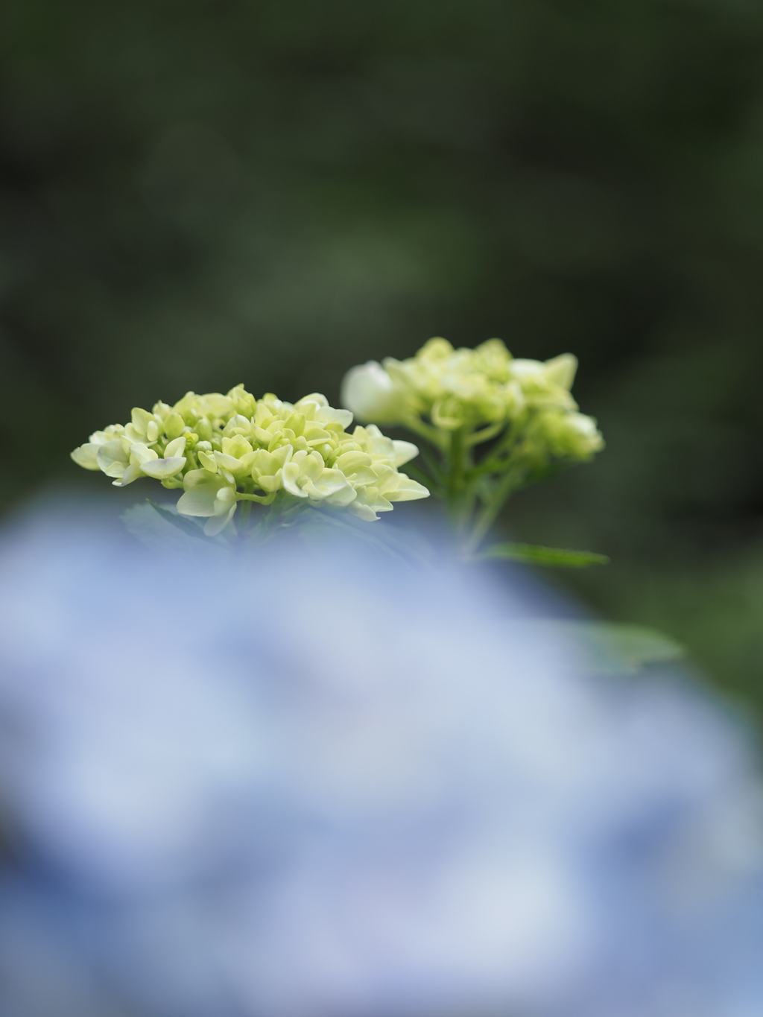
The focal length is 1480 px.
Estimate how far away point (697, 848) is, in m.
0.29
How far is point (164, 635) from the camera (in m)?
0.27
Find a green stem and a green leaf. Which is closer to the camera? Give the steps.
Green stem: at (493, 509), depth ≈ 50.7 cm
Green leaf: at (612, 645), depth ≈ 44.7 cm
Compare the depths: 44.7 < 50.7
Answer: green leaf
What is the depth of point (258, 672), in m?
0.27
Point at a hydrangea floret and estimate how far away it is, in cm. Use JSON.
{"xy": [255, 454], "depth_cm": 34.0}
